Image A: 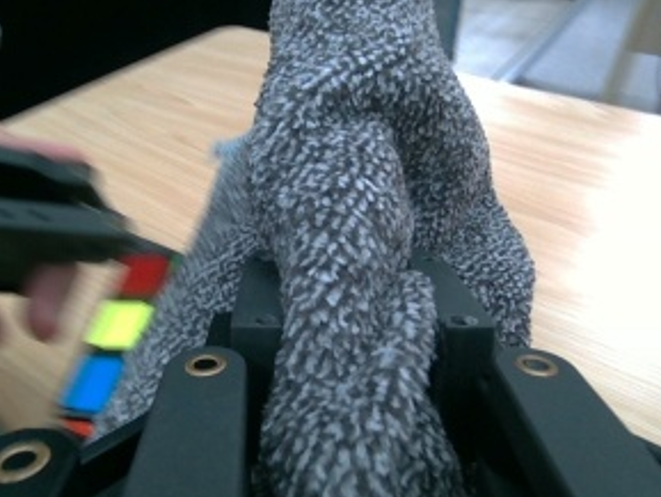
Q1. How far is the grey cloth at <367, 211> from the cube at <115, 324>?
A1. around 8.8 cm

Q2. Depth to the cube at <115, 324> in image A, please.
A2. around 13.2 cm

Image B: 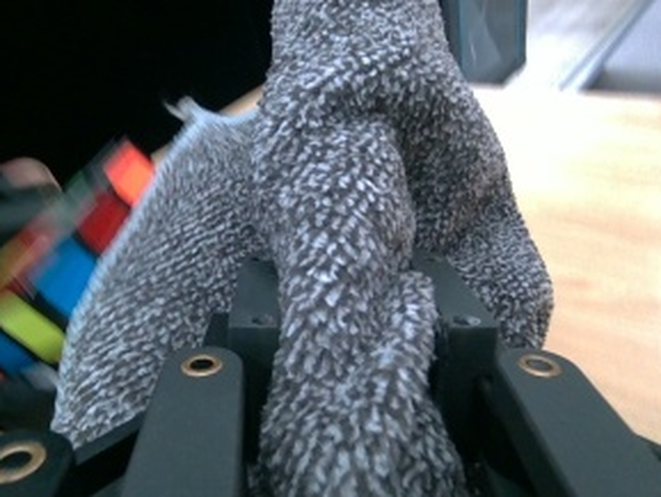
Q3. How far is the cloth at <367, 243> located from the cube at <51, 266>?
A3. around 15.7 cm

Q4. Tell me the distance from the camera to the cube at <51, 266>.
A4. around 18.5 cm

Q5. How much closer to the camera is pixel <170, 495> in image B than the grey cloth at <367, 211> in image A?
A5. 3.1 cm

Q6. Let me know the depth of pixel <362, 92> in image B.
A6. around 8.6 cm

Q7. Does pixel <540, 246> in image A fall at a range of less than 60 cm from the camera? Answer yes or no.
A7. yes

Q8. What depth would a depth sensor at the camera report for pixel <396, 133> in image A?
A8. around 9.1 cm

